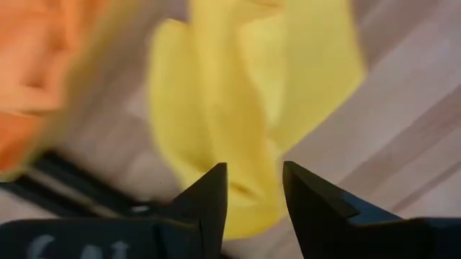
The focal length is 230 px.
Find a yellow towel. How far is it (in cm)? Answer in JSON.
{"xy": [256, 67], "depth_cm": 23.4}
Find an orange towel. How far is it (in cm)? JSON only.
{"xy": [45, 25], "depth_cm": 18.8}
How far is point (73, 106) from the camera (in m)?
0.257
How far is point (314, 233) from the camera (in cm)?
7.4
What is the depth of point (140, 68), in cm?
24.3
